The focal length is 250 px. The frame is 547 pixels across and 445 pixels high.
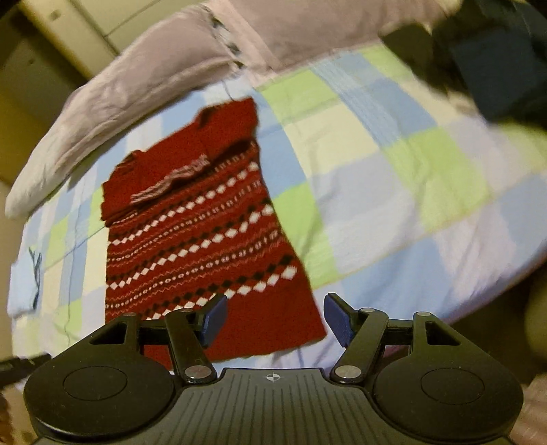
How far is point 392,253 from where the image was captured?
1.028 ft

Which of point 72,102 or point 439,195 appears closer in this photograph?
point 439,195

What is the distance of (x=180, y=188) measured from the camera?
0.497m

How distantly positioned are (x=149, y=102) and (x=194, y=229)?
49.4 centimetres

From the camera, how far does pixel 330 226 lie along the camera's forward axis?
359 mm

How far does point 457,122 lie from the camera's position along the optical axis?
346mm

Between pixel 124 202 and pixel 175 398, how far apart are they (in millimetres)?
581

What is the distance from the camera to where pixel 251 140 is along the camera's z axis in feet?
1.543

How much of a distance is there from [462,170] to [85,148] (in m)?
1.001

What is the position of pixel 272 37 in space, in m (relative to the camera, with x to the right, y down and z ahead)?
(0.012, -0.517, 0.516)

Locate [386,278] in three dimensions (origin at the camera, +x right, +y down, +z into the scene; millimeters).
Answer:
(153, 53, 305)

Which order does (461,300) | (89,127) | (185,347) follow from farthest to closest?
1. (89,127)
2. (461,300)
3. (185,347)

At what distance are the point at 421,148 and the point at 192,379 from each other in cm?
44.9

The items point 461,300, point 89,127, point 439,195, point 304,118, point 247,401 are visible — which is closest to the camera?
point 247,401

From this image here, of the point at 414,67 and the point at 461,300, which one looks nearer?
the point at 461,300

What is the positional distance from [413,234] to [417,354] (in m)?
0.299

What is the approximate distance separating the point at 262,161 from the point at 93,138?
2.031ft

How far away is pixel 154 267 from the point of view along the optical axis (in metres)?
0.432

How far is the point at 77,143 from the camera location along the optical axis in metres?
0.633

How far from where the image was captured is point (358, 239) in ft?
1.107

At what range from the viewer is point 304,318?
0.318 meters

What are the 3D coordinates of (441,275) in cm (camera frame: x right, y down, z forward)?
(22.7, 5.0, 27.7)

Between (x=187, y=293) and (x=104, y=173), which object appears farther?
(x=104, y=173)
